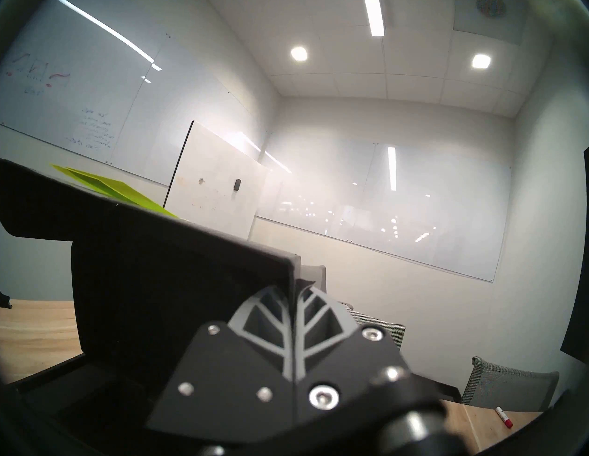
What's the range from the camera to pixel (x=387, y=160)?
I'd say 2476 millimeters.
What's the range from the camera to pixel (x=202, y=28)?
I'd say 1799 millimeters.
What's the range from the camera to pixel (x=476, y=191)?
I'd say 2060 millimeters.
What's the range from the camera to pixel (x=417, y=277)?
I'd say 2175 millimeters.
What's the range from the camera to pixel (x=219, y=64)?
I'd say 2127 millimeters.
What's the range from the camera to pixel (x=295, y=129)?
I'd say 3031 millimeters.
